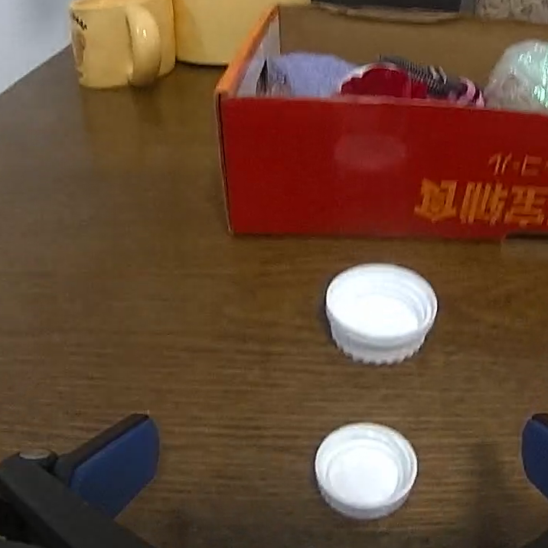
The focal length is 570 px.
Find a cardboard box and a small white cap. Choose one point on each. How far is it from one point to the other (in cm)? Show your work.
Cardboard box: at (304, 165), depth ≈ 24.6 cm
Small white cap: at (364, 462), depth ≈ 16.3 cm
Gap in the image plane ≈ 10.6 cm
Depth gap = 24.6 − 16.3 = 8.3 cm
Total distance = √(gap in the image plane² + depth gap²) = √(10.6² + 8.3²) = 13.5 cm
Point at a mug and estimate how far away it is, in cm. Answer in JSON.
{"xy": [122, 30], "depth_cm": 42.0}
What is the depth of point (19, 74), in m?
0.737
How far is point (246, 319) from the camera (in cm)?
22.7
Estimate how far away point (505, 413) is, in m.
0.191
